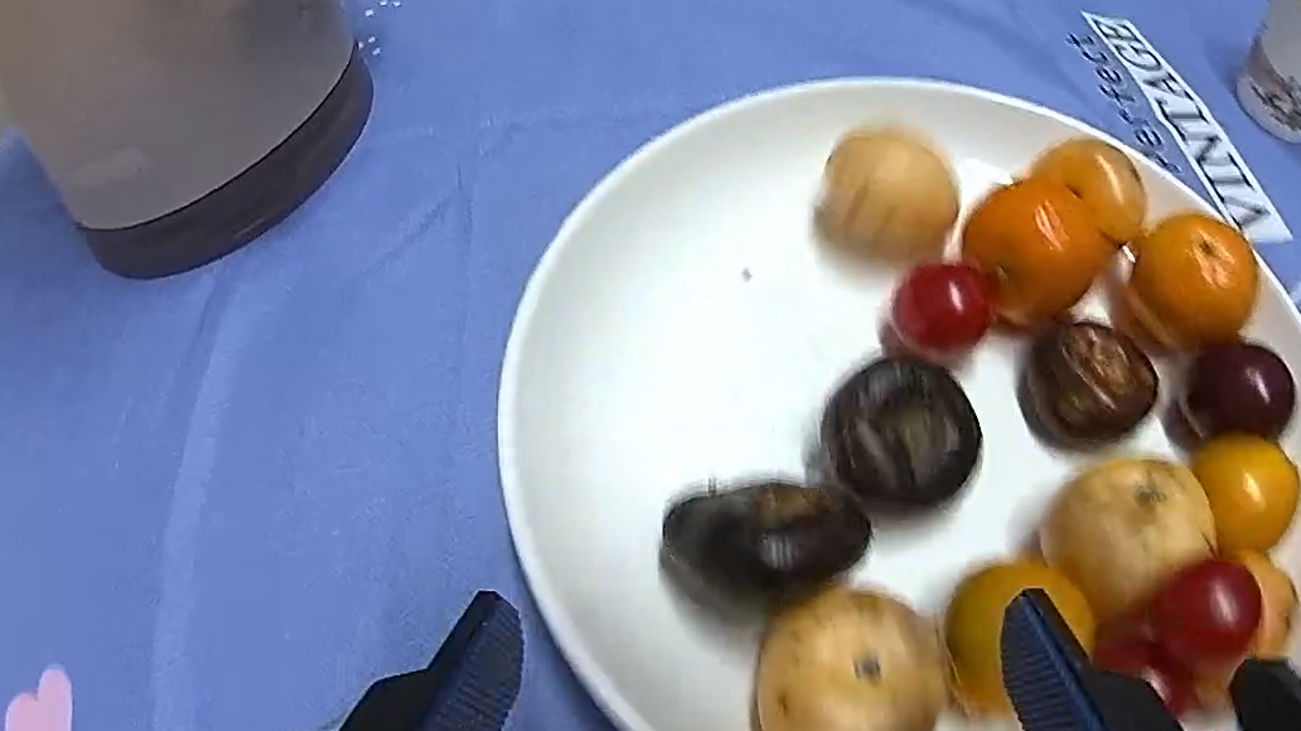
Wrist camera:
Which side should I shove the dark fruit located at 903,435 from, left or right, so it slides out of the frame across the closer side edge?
Left

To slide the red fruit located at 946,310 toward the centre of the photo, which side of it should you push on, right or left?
Right

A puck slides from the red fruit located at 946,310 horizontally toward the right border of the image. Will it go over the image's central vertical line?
No

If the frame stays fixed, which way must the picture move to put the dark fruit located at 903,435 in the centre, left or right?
Left

